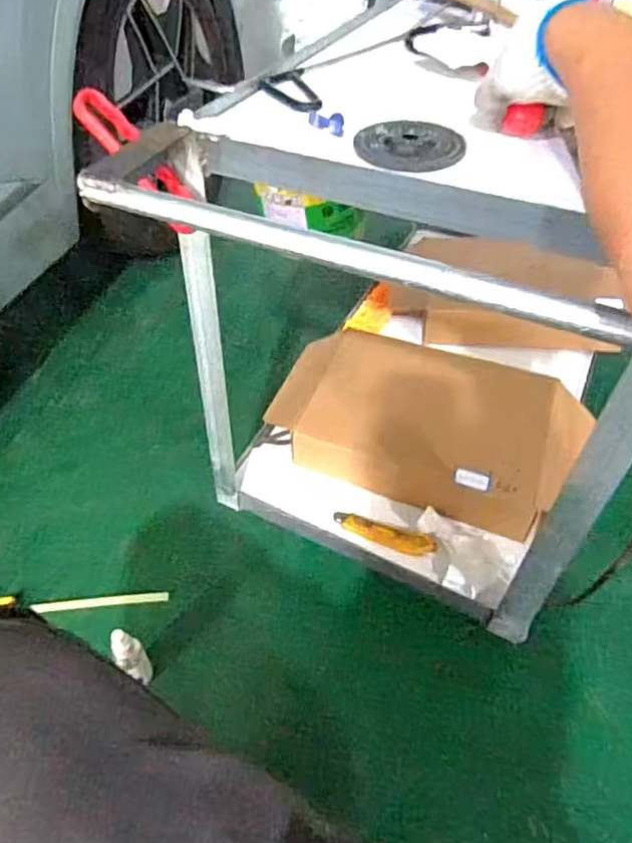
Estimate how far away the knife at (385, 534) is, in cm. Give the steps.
Edges: (335, 521), (437, 548)
True size across the view: about 15.3 cm
Apparent size = sqrt((437 - 335)^2 + (548 - 521)^2) = 106 px
Focal length: about 600 px
Depth = focal length * true size / apparent size = 600 * 15.3 / 106 = 86.6 cm
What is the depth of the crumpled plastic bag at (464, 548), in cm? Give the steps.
Edges: (417, 527), (512, 571)
True size across the view: about 14.4 cm
Apparent size = sqrt((512 - 417)^2 + (571 - 527)^2) = 105 px
Depth = focal length * true size / apparent size = 600 * 14.4 / 105 = 82.3 cm
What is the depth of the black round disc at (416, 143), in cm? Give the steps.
Edges: (353, 142), (465, 151)
True size across the view: about 10.0 cm
Apparent size = sqrt((465 - 353)^2 + (151 - 142)^2) = 112 px
Depth = focal length * true size / apparent size = 600 * 10.0 / 112 = 53.6 cm
